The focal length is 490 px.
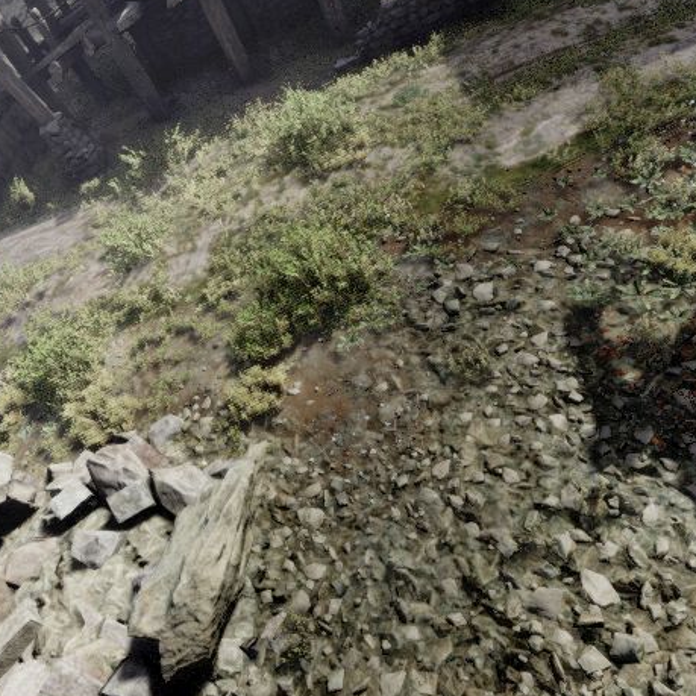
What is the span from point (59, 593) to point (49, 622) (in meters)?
0.25

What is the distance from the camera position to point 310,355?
608 centimetres

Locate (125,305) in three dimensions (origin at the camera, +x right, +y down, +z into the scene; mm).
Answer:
(-3592, -667, 7806)

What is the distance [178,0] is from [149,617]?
35.5ft

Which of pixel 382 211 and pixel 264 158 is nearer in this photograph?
pixel 382 211

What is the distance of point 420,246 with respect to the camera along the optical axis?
658cm

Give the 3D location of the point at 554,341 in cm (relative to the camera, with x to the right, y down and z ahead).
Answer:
(214, -5, 509)

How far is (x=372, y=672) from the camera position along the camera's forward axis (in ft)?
12.8

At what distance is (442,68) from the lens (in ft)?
29.0

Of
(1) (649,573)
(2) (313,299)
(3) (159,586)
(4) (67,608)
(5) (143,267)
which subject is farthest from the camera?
(5) (143,267)

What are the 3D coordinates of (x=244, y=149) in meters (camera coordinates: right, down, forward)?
(-1.94, -3.70, 9.26)

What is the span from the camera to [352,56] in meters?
10.3

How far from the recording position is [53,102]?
1181cm

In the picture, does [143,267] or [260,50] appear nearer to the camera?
[143,267]

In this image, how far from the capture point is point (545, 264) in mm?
5692

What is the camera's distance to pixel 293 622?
14.1ft

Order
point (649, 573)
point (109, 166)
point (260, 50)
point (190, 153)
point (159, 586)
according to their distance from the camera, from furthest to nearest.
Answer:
point (260, 50) → point (109, 166) → point (190, 153) → point (159, 586) → point (649, 573)

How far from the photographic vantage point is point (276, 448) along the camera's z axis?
544 cm

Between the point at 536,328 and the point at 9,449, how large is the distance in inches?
281

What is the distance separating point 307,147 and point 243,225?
2020mm

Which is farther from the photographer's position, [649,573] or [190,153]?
[190,153]

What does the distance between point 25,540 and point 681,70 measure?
33.5 feet

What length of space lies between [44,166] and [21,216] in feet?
6.83
